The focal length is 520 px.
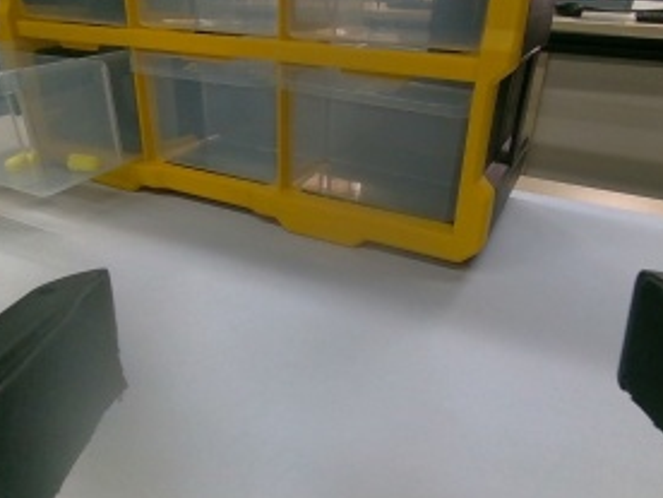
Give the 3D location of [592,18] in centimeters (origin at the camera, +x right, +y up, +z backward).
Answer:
(59.4, 52.7, -120.0)

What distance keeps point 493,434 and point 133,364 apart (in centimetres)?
15.3

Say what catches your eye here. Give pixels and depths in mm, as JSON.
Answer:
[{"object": "drawer", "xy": [13, 114], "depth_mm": 307}]

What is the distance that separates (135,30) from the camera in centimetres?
34.9

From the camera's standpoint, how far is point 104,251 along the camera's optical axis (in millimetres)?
318

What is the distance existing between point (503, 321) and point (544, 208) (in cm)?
16.1

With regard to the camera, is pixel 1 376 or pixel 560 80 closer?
pixel 1 376

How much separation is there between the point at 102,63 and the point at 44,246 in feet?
0.415

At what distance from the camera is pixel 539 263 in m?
0.318

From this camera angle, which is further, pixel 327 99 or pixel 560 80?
pixel 560 80

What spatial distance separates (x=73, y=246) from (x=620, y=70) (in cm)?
123.0

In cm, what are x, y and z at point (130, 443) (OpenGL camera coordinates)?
(-7.4, -7.2, -18.9)

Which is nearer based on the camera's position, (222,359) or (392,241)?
(222,359)

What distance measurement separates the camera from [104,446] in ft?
0.616

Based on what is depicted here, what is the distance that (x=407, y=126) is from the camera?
30.0 centimetres

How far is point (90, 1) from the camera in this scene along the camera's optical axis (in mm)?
371

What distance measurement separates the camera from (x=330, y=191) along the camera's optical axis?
339 millimetres

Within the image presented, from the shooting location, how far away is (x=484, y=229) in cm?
29.4
